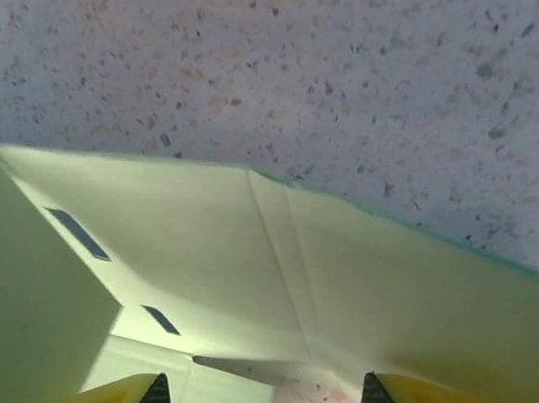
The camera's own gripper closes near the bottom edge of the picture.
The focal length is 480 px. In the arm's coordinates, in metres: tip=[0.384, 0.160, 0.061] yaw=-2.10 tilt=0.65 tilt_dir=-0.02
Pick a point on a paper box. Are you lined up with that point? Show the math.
Paper box: pixel (34, 275)
Going straight down, the gripper lands at: (313, 361)
Gap right in the image: about -0.035 m
Gap up in the image: about 0.024 m
Image right, in the arm's axes = (cos(yaw), sin(yaw)) = (cos(-2.10), sin(-2.10)) = (-0.505, -0.863)
Image up, in the arm's axes = (-sin(yaw), cos(yaw)) = (0.863, -0.505)
Move = gap right * image right + gap up * image up = -0.035 * (-0.505, -0.863) + 0.024 * (0.863, -0.505) = (0.038, 0.018) m
Target = tip + move = (0.384, 0.160) + (0.038, 0.018) = (0.422, 0.178) m
Distance to move = sqrt(0.038^2 + 0.018^2) = 0.042 m
Lined up (within 0.02 m)? 0.042 >= 0.02, so no
